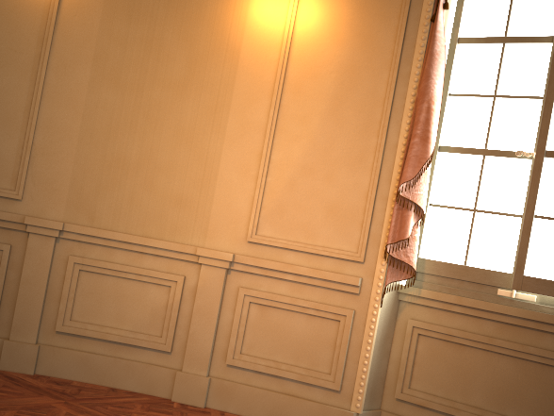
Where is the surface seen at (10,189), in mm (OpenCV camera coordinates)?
(-1533, -108, 4848)

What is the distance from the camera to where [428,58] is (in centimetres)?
441

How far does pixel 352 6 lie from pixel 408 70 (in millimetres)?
512

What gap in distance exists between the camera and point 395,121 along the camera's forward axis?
4571 millimetres

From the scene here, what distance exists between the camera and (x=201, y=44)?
4.92 m

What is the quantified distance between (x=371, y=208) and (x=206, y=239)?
38.7 inches

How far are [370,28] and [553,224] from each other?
4.88ft

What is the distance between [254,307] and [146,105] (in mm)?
1338

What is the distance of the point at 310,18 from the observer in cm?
481

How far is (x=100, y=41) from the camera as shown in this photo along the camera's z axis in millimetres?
4925

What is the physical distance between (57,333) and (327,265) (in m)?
1.63

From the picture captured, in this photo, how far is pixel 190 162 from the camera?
489 cm

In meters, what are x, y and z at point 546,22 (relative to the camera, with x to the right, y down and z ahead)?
(1.43, -0.98, 4.41)

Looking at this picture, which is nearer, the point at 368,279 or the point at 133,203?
the point at 368,279

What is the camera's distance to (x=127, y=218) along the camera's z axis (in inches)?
193

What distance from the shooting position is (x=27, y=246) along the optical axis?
481cm

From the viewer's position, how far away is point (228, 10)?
4914 millimetres

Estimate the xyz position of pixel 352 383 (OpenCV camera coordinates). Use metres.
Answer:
(0.41, 0.95, 4.50)

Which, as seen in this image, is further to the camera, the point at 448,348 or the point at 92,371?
the point at 92,371

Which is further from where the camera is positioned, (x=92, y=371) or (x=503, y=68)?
(x=92, y=371)

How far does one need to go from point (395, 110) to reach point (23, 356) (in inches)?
99.0
